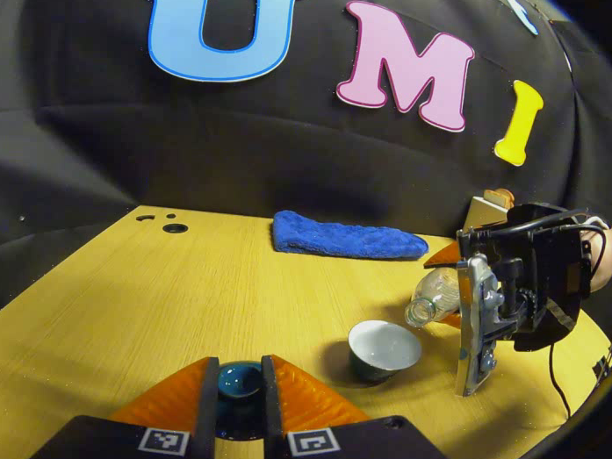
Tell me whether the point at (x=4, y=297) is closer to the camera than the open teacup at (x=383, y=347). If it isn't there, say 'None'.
no

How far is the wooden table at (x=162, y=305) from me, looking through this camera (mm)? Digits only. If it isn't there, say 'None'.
299

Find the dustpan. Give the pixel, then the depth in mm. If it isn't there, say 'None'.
None

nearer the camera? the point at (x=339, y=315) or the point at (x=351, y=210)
point at (x=339, y=315)

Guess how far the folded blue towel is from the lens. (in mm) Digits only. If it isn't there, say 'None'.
638

